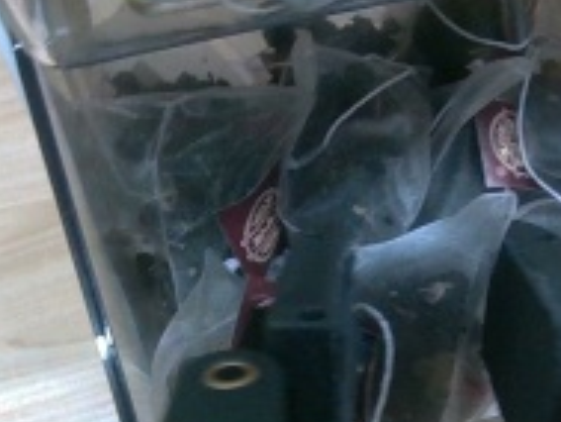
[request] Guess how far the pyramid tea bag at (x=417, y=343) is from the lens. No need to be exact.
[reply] Roughly 10 centimeters.
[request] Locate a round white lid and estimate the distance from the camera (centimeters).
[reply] I don't see a round white lid.
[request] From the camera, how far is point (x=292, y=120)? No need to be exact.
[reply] The depth is 13 centimeters.
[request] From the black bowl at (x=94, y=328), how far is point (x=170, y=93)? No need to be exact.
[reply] I can't see the black bowl here.
